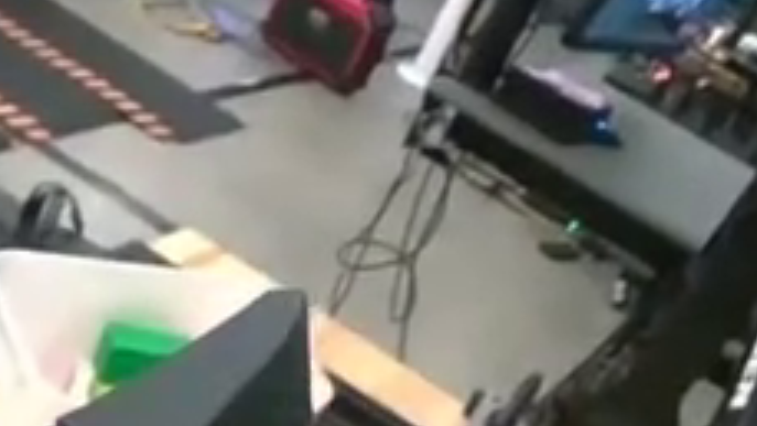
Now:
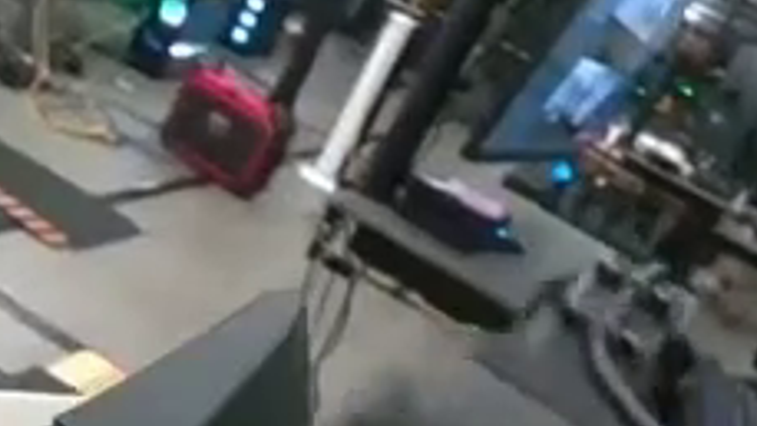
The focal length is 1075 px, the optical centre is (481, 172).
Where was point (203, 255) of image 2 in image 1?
[302, 148]
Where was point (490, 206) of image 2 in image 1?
[590, 97]
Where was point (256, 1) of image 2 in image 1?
out of view
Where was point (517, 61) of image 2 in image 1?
out of view
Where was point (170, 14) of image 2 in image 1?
out of view
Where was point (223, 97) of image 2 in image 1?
out of view
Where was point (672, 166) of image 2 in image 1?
out of view
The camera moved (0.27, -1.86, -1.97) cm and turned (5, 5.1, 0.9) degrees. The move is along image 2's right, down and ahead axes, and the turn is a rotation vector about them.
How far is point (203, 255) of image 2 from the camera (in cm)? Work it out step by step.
Match in image 1: (302, 148)
Lens distortion: small
Without the rotation = (302, 148) rotated by (-5, -5.1, -0.9) degrees = (202, 246)
Parallax in y = 246 − 255 = -9 px, too small to triangulate
Estimated depth ≈ 374.6 cm
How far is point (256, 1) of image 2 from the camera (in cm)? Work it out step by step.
Match in image 1: out of view, so can't triangulate
Estimated depth ≈ 519.1 cm
